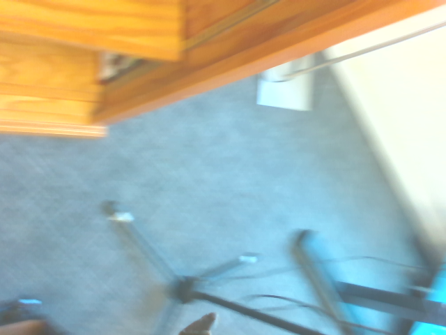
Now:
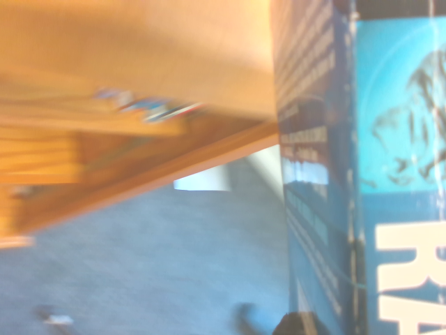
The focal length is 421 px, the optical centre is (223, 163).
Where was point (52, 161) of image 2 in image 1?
[155, 32]
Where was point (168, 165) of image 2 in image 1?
[309, 29]
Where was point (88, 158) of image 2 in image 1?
[194, 33]
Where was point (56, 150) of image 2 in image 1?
[159, 20]
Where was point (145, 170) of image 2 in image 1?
[272, 40]
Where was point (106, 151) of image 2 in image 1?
[220, 22]
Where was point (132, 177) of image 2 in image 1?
[253, 50]
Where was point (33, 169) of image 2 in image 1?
[135, 38]
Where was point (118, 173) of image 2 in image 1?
[234, 47]
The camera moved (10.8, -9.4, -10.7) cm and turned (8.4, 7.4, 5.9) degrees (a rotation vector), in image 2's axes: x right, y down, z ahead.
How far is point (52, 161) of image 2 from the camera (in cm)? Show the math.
Match in image 1: (155, 32)
Lens distortion: small
Corrected for the turn = (155, 32) rotated by (-8.4, -7.4, -5.9) degrees = (91, 105)
Shift in y = 105 - 161 = -56 px
Pixels from centre = 105 - 163 = -58 px
Depth = (focal length × move down - pixels from centre × move ahead) / shift = (421 × (-9.4) - (-58) × (-10.7)) / (-56) = (-3957.4 - 620.6) / (-56) = -4578 / (-56) = 81.8 cm
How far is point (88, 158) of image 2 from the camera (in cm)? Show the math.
Match in image 1: (194, 33)
Lens distortion: small
Corrected for the turn = (194, 33) rotated by (-8.4, -7.4, -5.9) degrees = (130, 103)
Shift in y = 103 - 158 = -55 px
Pixels from centre = 103 - 163 = -60 px
Depth = (focal length × move down - pixels from centre × move ahead) / shift = (421 × (-9.4) - (-60) × (-10.7)) / (-55) = (-3957.4 - 642) / (-55) = -4599.4 / (-55) = 83.6 cm
